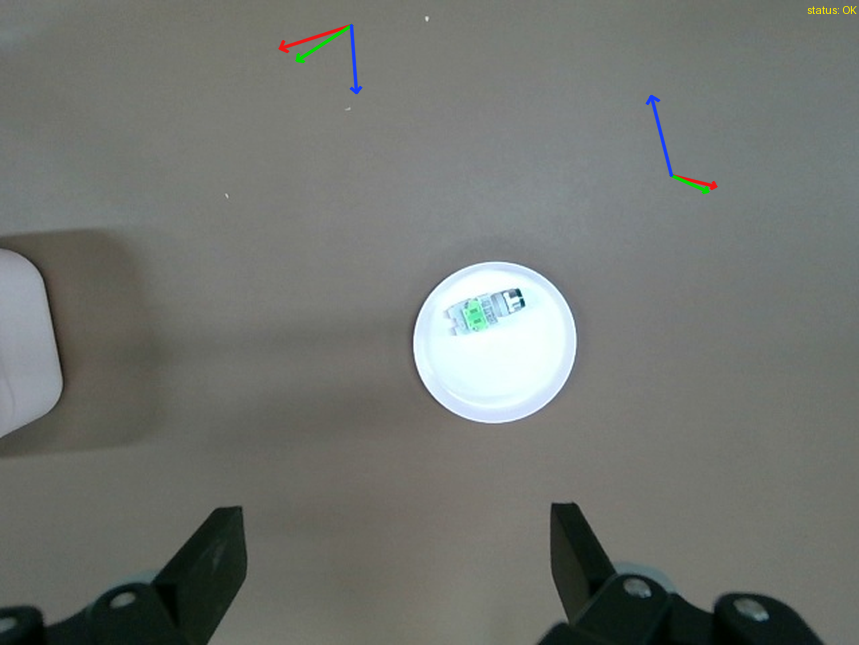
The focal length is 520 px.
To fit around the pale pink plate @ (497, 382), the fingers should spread 187 millimeters.
